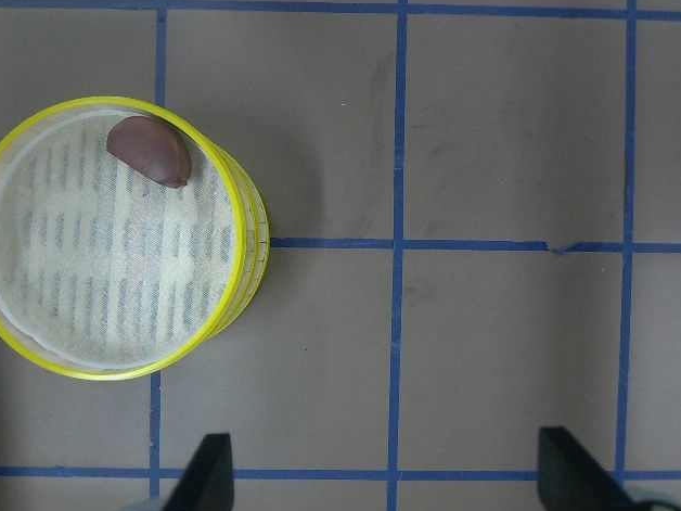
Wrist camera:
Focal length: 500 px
Of the two, the steamer at <252, 248> and pixel <359, 93>, the one nearest the camera is the steamer at <252, 248>.
From the viewpoint of this photo, pixel <431, 412> is 51.7 centimeters away.
Measured point to point, pixel <176, 126> and the steamer at <252, 248> are 11.5 centimeters apart.
